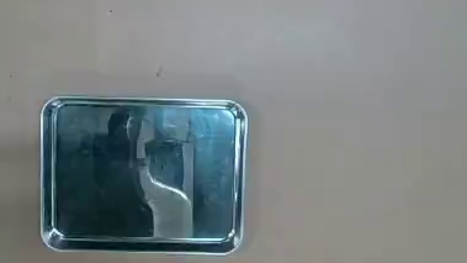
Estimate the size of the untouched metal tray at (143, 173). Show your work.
True span: about 26.5 cm
Edges: (41, 173), (243, 177)
Apparent span = sqrt((243 - 41)^2 + (177 - 173)^2) = 202 px
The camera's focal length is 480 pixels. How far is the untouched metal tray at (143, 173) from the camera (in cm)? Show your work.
Distance from the camera = focal length * true span / apparent span = 480 * 26.5 / 202 = 63.0 cm
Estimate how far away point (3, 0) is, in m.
0.61
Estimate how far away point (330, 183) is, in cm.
63.7
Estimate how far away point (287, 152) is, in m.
0.63
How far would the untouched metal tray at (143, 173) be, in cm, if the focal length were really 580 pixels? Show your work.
Distance from the camera = focal length * true span / apparent span = 580 * 26.5 / 202 = 76.1 cm
